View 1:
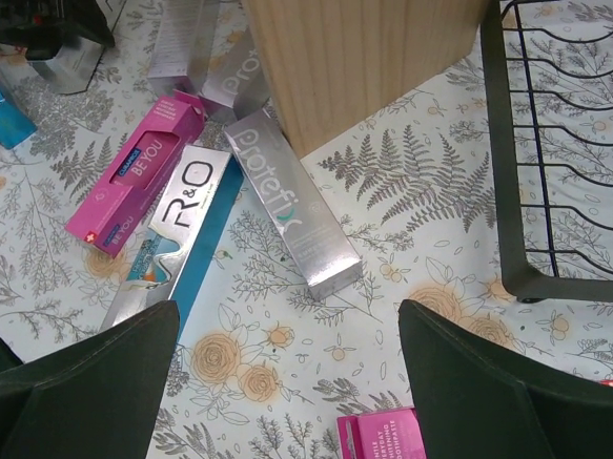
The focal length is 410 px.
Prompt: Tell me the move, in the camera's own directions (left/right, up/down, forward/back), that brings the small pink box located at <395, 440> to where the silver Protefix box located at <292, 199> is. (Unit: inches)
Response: left 2.5 inches, up 6.3 inches and forward 2.7 inches

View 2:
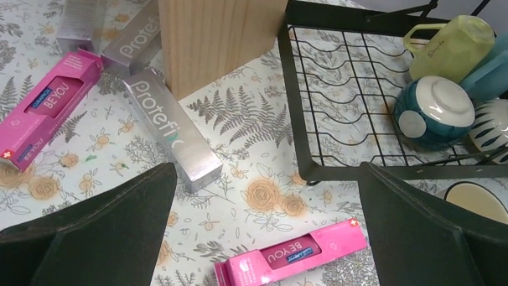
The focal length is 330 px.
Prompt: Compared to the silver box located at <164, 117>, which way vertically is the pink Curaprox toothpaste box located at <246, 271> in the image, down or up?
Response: down

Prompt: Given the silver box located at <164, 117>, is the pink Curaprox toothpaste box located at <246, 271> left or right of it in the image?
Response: right

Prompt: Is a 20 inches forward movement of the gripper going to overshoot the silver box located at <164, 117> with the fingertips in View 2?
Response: yep

